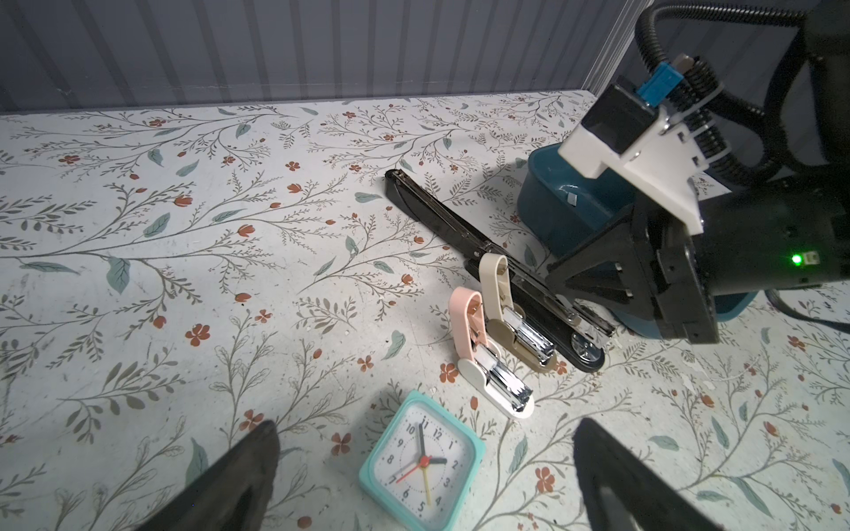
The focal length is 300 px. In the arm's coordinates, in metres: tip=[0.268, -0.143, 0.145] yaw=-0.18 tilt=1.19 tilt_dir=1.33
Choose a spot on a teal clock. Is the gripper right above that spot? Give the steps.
Teal clock: pixel (420, 467)
Going straight down, the gripper lands at: (394, 487)
Offset right in the image: about 0.015 m
Offset up in the image: about 0.010 m
Image right, in the arm's axes = (cos(yaw), sin(yaw)) = (cos(-0.18), sin(-0.18)) = (0.984, -0.179)
Image up, in the arm's axes = (-sin(yaw), cos(yaw)) = (0.179, 0.984)
Move = offset right * image right + offset up * image up = 0.015 * (0.984, -0.179) + 0.010 * (0.179, 0.984) = (0.017, 0.007) m
Goal = tip + move = (0.268, -0.143) + (0.017, 0.007) = (0.285, -0.136) m
Length of the move = sqrt(0.017^2 + 0.007^2) = 0.018 m
Lined up (within 0.02 m)? 0.018 < 0.02, so yes
